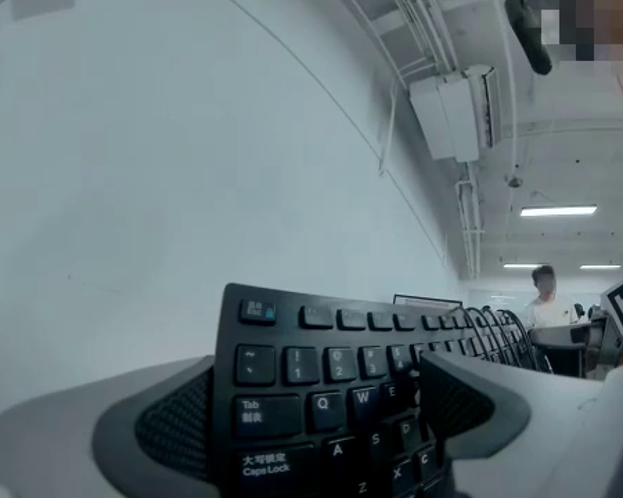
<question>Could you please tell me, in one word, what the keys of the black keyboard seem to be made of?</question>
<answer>Plastic</answer>
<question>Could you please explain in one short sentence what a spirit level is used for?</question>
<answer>A spirit level is used to check whether a surface is perfectly horizontal or vertical.</answer>
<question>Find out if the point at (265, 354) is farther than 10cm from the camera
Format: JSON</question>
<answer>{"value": false}</answer>
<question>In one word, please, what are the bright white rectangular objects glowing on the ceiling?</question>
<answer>Lights</answer>
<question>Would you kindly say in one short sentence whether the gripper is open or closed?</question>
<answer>The gripper is open.</answer>
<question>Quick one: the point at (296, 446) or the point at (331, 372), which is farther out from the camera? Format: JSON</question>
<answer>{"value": "point at (331, 372)"}</answer>
